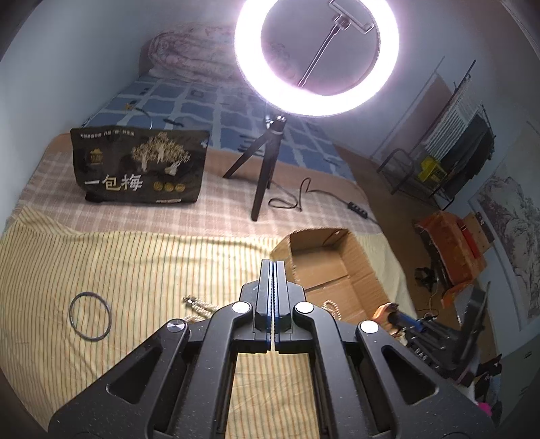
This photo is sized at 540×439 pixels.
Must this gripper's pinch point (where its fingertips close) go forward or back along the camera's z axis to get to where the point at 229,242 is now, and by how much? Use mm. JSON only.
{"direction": "forward", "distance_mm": 217}

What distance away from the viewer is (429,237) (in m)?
1.379

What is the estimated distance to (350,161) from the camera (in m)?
1.797

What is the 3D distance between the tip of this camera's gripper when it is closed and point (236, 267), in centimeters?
21.1

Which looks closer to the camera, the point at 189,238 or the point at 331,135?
the point at 189,238

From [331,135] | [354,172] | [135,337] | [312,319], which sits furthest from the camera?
[331,135]

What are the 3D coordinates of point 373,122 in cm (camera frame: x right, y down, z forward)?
(101.6, -89.3, 173.0)

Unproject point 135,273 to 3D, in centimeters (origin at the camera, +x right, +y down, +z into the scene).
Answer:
(-19.6, 8.7, 24.8)

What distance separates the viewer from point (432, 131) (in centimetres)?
135.8

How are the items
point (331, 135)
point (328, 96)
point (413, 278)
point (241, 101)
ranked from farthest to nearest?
point (331, 135) → point (413, 278) → point (241, 101) → point (328, 96)

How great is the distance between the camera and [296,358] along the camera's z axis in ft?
0.852

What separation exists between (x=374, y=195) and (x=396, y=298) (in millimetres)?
1303

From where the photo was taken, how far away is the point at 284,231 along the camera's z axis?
42.7 cm

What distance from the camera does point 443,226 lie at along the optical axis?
1256 millimetres

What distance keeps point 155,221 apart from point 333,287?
34.7 cm

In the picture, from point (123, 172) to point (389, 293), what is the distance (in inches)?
23.89

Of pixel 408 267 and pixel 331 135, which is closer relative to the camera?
pixel 408 267

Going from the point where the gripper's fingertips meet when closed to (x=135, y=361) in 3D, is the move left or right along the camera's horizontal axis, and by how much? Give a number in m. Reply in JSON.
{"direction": "left", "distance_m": 0.039}

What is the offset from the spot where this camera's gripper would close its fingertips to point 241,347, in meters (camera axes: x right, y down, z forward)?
(-0.010, 0.014, -0.067)

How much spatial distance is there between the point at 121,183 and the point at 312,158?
627mm

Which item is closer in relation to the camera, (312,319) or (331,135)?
(312,319)

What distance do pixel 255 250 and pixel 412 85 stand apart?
216.6cm

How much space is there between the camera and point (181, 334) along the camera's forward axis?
56 millimetres

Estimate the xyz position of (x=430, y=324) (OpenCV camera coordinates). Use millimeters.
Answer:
(249, 173, 217)

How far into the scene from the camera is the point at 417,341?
0.580ft

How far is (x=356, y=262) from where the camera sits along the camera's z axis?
392mm
